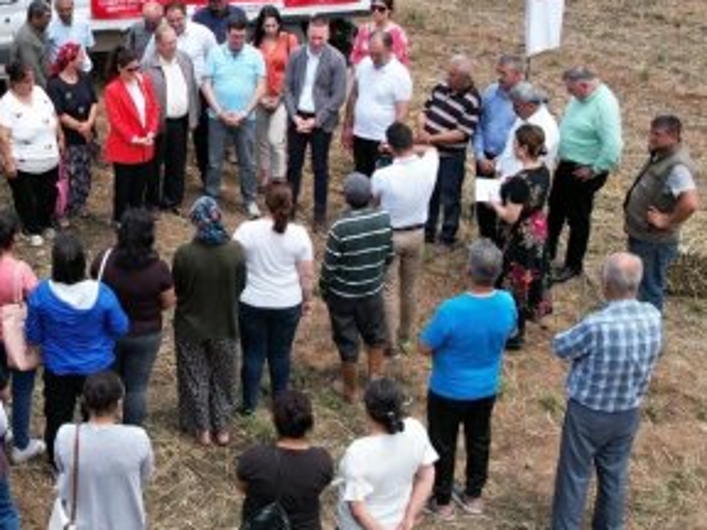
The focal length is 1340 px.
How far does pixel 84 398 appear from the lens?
597 centimetres

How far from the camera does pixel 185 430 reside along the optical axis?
28.5 ft

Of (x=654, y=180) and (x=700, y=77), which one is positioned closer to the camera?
(x=654, y=180)

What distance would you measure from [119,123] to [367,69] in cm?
206

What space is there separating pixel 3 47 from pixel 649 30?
835cm

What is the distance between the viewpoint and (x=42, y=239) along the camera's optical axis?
10848mm

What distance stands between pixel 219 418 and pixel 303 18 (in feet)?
21.0

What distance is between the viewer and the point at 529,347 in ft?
33.4

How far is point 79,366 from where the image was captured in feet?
24.1

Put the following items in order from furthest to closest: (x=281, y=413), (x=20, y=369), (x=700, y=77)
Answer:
(x=700, y=77) > (x=20, y=369) > (x=281, y=413)

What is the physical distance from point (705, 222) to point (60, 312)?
670 cm

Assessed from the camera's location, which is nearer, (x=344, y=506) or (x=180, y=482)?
(x=344, y=506)

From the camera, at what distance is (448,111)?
1057 cm

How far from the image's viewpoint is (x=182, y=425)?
8.68 metres

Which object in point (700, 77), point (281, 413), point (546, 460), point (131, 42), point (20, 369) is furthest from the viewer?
point (700, 77)

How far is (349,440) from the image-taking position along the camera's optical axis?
8.77 m

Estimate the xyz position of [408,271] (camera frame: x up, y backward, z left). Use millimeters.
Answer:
(-37, -9565, -362)

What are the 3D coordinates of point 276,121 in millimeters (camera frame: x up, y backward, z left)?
(1228, -11449, 666)

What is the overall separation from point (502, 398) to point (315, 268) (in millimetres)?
2390

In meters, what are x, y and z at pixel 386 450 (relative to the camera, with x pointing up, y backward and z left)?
(-0.83, -6.21, -0.13)

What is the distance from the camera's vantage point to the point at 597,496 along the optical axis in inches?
315

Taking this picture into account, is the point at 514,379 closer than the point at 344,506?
No

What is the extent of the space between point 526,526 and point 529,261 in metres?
2.07
